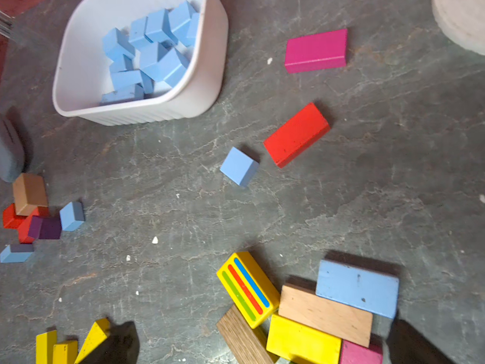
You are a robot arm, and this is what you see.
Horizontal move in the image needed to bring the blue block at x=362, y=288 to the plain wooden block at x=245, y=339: left.
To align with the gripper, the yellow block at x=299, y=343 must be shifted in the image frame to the left.
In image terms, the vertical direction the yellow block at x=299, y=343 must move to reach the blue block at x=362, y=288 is up.
